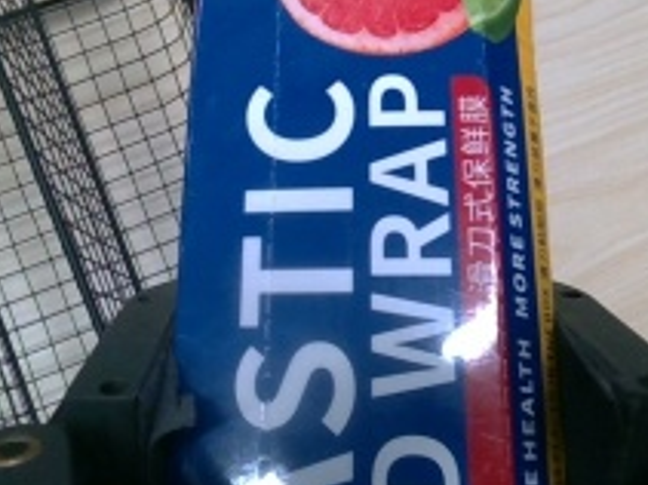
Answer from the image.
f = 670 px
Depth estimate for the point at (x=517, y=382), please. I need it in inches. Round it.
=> It's about 3 in away.
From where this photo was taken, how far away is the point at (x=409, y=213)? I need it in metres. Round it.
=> Close to 0.09 m.
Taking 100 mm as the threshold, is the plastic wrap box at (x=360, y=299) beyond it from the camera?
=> no
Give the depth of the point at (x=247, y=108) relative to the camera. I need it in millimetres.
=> The depth is 92 mm.
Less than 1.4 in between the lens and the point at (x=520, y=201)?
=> no
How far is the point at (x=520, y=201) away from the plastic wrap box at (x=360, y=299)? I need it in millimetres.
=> About 24 mm, straight-line.
